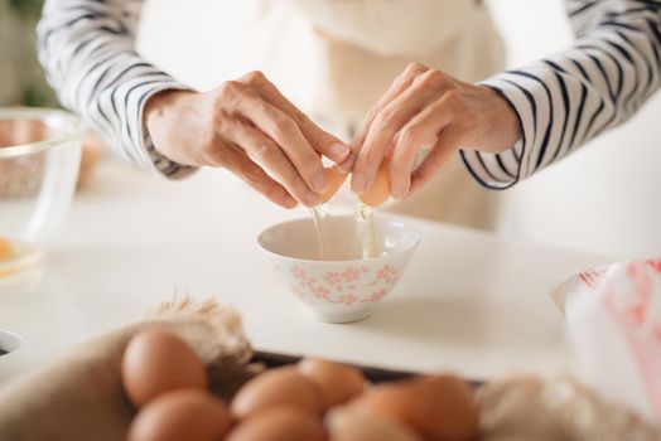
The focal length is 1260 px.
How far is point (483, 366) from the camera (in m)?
0.848
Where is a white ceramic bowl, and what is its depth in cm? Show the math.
Position in the image: (339, 270)
Edges: (269, 263), (406, 265)
Span in pixels = sqrt((406 - 269)^2 + (265 - 263)^2) = 137 px
True span ≈ 9.8 cm
Distance = focal length * true span / span in pixels = 1260 * 9.8 / 137 = 90.1 cm
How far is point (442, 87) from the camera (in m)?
0.906
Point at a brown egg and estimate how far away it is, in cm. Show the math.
Position in the image: (276, 393)
Edges: (232, 400), (317, 389)
Span in pixels = sqrt((317 - 232)^2 + (400 - 389)^2) = 86 px
True span ≈ 4.6 cm
Distance = focal length * true span / span in pixels = 1260 * 4.6 / 86 = 67.4 cm
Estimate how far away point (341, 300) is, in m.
0.892
